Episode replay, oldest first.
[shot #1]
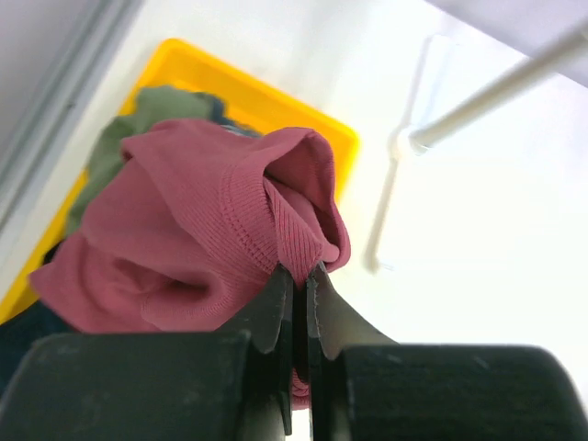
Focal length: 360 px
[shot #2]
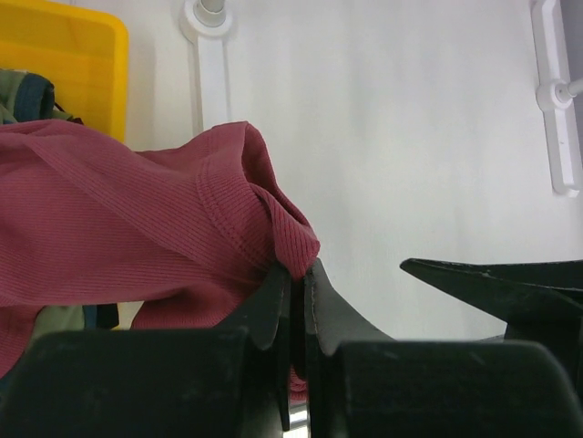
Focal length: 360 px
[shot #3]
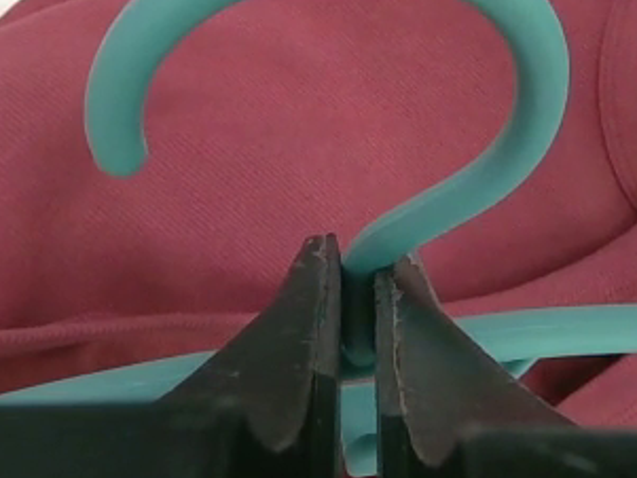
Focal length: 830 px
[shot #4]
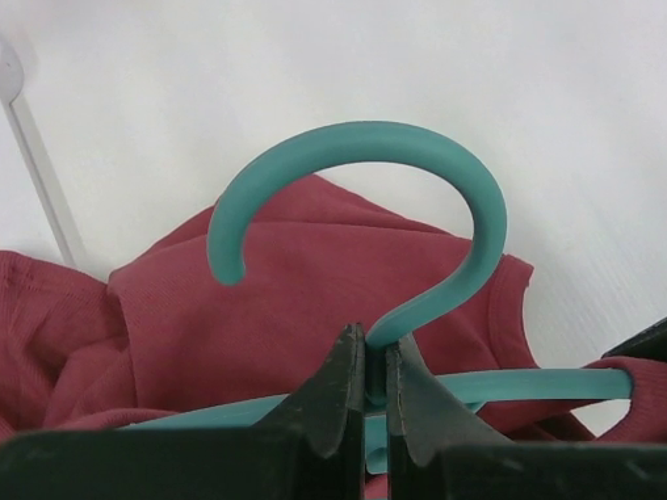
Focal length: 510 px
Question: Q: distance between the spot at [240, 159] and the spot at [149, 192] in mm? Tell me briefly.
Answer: Best guess: 62 mm.

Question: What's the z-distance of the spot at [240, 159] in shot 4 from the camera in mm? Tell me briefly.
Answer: The depth is 353 mm.

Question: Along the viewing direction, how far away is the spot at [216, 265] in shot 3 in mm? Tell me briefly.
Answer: It's roughly 238 mm from the lens.

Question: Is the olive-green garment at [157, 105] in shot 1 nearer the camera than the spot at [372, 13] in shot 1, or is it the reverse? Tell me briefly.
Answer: The olive-green garment at [157, 105] in shot 1 is the nearer one.

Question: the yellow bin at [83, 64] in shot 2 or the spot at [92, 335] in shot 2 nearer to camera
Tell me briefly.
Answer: Looks like the spot at [92, 335] in shot 2.

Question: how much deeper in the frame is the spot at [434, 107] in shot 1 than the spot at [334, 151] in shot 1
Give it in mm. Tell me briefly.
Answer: The spot at [434, 107] in shot 1 sits 88 mm further back.

